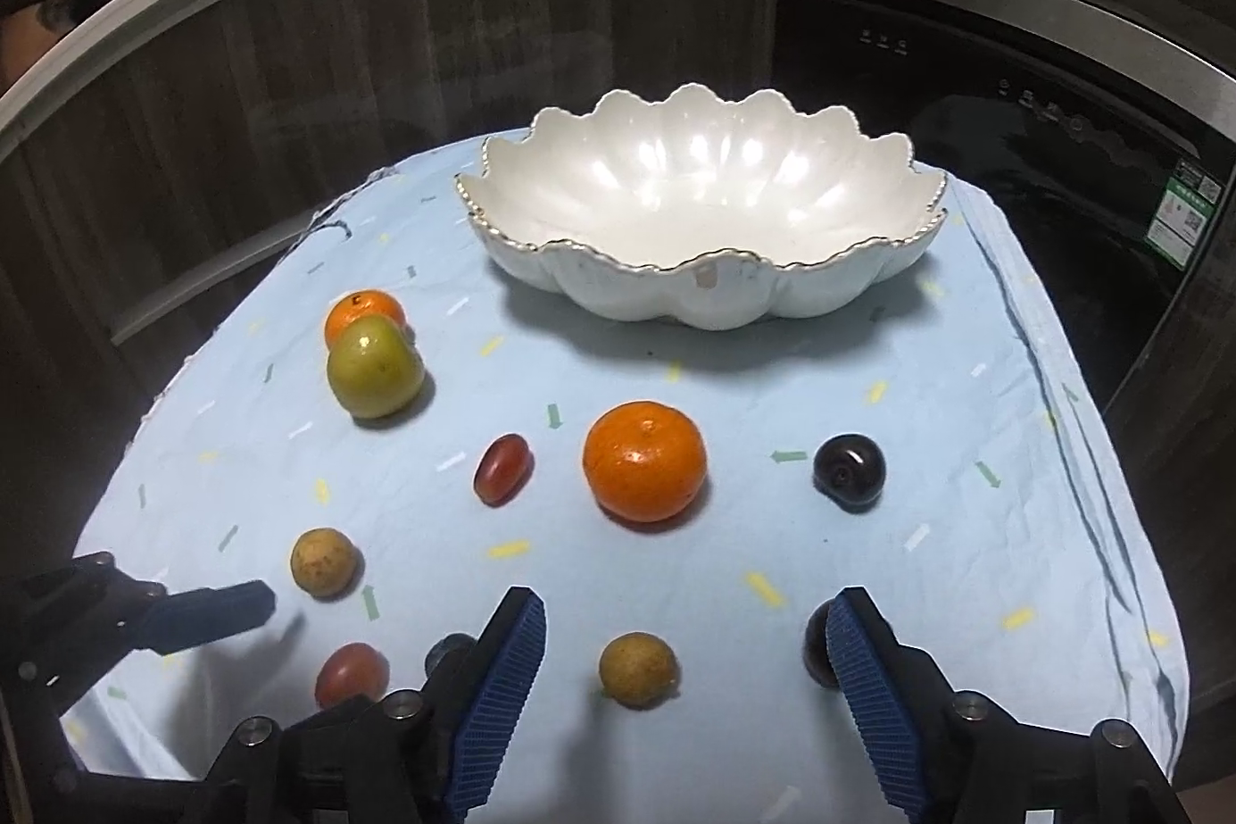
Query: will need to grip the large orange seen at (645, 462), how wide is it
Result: 4.4 cm.
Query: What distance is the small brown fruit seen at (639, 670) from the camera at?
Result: 15.1 cm.
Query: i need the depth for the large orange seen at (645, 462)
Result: 18.6 cm.
